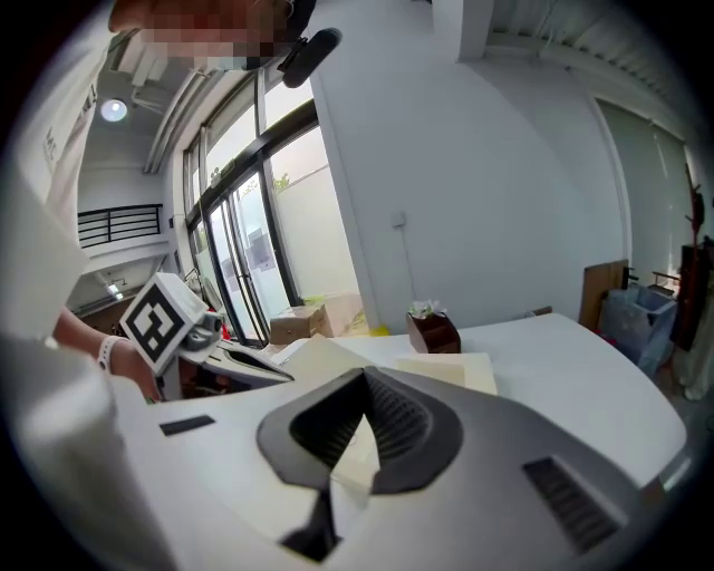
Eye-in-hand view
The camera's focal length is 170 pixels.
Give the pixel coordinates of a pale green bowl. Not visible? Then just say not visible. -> not visible
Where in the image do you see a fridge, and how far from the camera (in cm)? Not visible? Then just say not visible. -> not visible
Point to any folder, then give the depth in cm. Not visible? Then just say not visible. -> (446, 367), 34 cm
